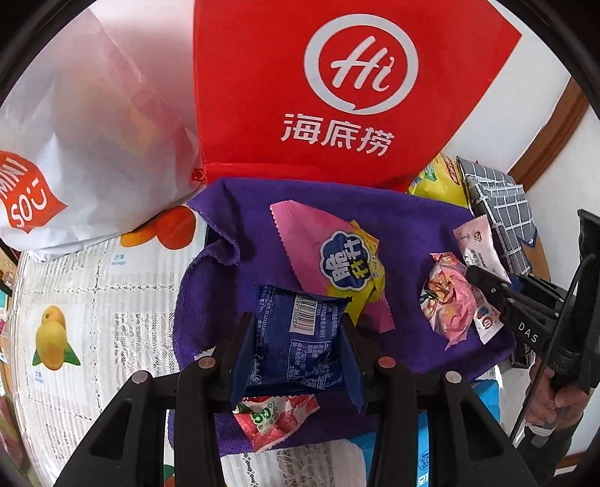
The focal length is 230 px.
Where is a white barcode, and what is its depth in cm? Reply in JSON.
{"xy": [303, 316], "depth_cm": 11.3}
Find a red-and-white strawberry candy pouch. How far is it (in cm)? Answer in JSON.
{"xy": [273, 416], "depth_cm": 11.2}
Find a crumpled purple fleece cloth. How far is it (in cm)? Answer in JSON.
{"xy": [244, 209], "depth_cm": 20.3}
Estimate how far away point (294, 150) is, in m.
0.179
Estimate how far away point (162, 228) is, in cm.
19.4
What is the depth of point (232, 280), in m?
0.177
